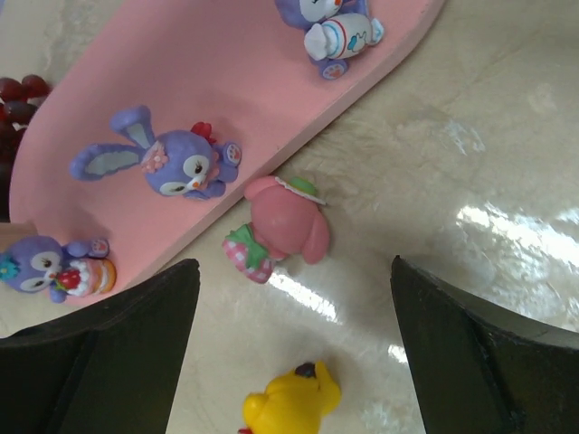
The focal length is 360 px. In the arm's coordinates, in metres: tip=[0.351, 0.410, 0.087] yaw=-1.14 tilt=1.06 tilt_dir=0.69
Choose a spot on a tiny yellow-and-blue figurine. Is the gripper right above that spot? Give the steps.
Tiny yellow-and-blue figurine: at (294, 402)
Going straight down, the gripper lands at: (343, 266)
Error right in the picture ≈ -0.012 m
Error up in the picture ≈ -0.066 m
Picture right, in the arm's axes = (cos(yaw), sin(yaw)) = (cos(-1.14), sin(-1.14)) = (0.418, -0.909)
Picture up, in the arm's axes = (-sin(yaw), cos(yaw)) = (0.909, 0.418)
Move = error right × picture right + error up × picture up = -0.012 × (0.418, -0.909) + (-0.066) × (0.909, 0.418) = (-0.065, -0.017) m
Goal = tip + move = (0.351, 0.410) + (-0.065, -0.017) = (0.286, 0.393) m
Distance to move = √((-0.065)² + (-0.017)²) = 0.067 m
Lined up (within 0.02 m)? 0.067 ≥ 0.02, so no
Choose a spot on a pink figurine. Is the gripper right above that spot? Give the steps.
Pink figurine: at (288, 225)
Going straight down, the gripper lands at: (343, 266)
Error right in the picture ≈ -0.019 m
Error up in the picture ≈ 0.021 m
Picture right, in the arm's axes = (cos(yaw), sin(yaw)) = (cos(-1.14), sin(-1.14)) = (0.418, -0.909)
Picture up, in the arm's axes = (-sin(yaw), cos(yaw)) = (0.909, 0.418)
Move = error right × picture right + error up × picture up = -0.019 × (0.418, -0.909) + 0.021 × (0.909, 0.418) = (0.011, 0.026) m
Goal = tip + move = (0.351, 0.410) + (0.011, 0.026) = (0.362, 0.436) m
Distance to move = √(0.011² + 0.026²) = 0.028 m
Lined up (within 0.02 m)? 0.028 ≥ 0.02, so no
